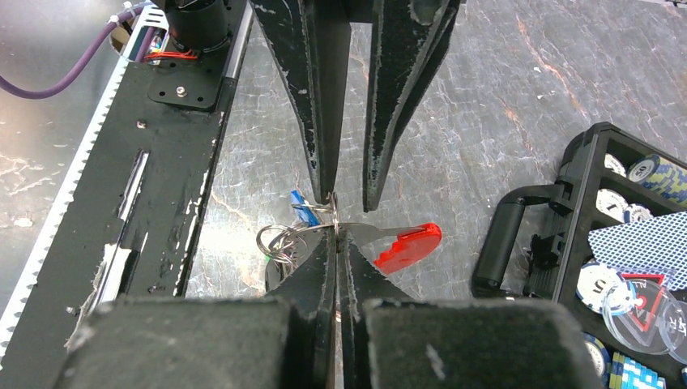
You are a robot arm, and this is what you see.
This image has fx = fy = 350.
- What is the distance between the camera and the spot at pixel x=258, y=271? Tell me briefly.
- I'd estimate 320 mm.
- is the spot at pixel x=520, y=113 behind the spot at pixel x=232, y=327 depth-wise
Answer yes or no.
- yes
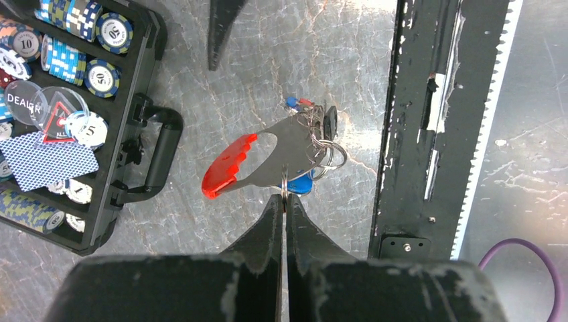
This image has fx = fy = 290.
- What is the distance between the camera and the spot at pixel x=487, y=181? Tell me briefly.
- I'd estimate 387 mm.
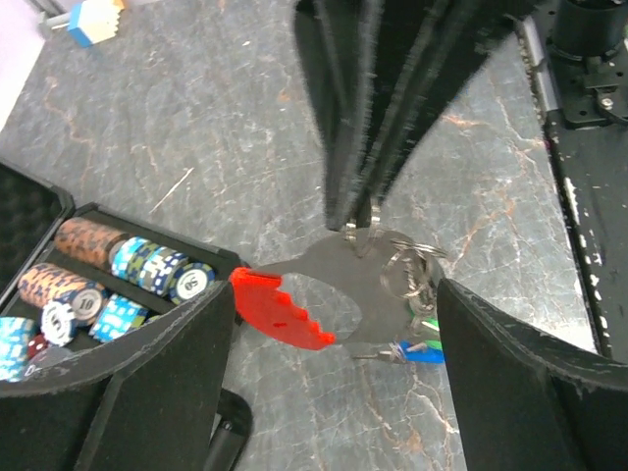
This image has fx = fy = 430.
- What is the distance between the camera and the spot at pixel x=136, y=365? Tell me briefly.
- I'd estimate 81 mm.
